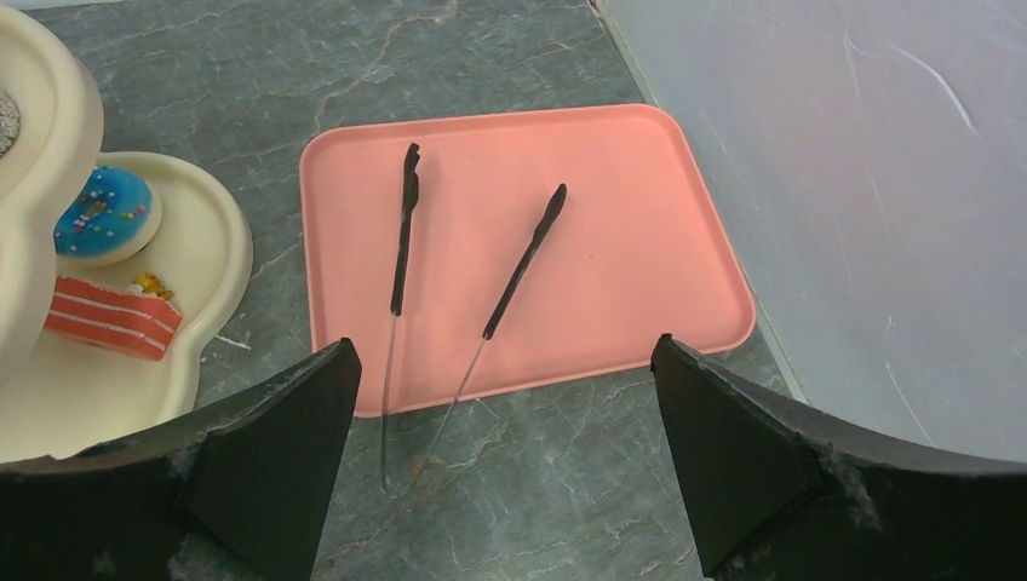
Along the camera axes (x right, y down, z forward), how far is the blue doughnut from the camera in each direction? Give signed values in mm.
(-255, -43, 322)

